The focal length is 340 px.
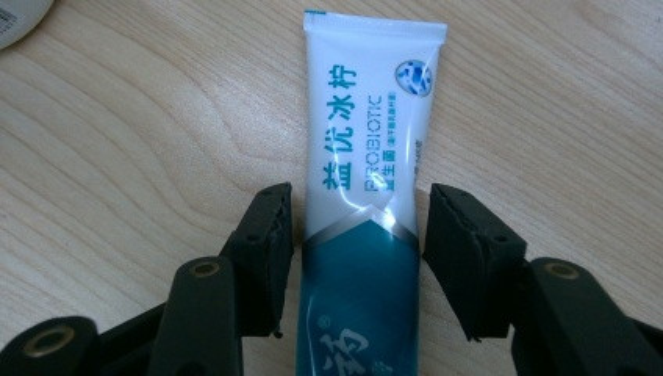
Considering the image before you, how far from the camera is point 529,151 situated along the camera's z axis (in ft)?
0.378

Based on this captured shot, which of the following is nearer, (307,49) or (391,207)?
(391,207)

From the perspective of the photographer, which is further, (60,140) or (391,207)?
(60,140)

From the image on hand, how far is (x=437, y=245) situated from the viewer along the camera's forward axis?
0.089 meters

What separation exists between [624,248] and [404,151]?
85 mm

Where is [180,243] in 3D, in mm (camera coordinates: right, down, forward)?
(-49, 18, 111)

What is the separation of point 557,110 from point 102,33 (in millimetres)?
159

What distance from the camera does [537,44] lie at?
11.8 cm

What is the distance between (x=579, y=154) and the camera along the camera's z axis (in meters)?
0.115

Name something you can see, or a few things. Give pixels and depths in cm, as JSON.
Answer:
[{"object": "toothpaste tube", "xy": [368, 157], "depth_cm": 9.8}]

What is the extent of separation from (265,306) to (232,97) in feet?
0.242

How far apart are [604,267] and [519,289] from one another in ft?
0.228

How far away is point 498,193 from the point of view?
11.4cm

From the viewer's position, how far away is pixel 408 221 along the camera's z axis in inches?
3.26

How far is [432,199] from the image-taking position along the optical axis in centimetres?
9.2

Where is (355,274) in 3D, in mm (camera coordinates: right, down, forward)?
(6, 20, 79)

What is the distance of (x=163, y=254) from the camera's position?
111 millimetres
